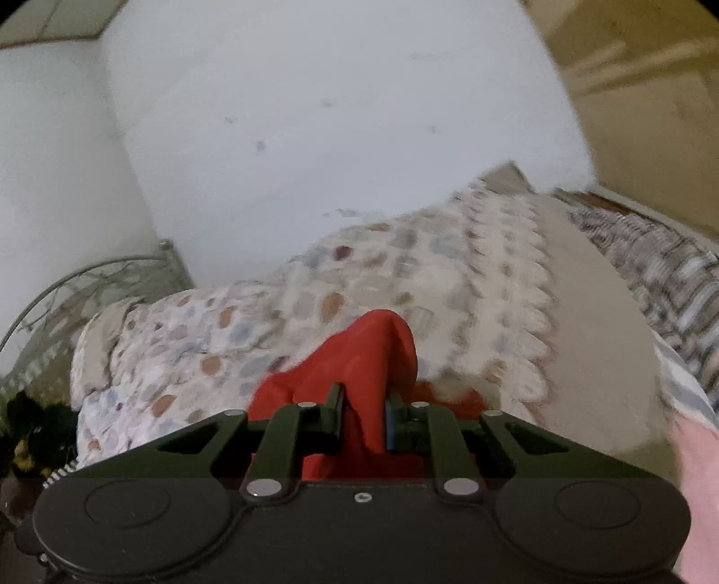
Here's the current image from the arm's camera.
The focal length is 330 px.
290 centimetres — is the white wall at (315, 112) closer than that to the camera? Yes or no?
Yes.
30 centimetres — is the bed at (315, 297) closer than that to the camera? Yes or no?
No.
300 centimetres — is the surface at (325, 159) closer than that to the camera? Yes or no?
Yes.
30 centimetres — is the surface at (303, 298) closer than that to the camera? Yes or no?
No.
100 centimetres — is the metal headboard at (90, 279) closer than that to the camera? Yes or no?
No.
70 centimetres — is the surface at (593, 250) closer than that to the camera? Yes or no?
Yes.
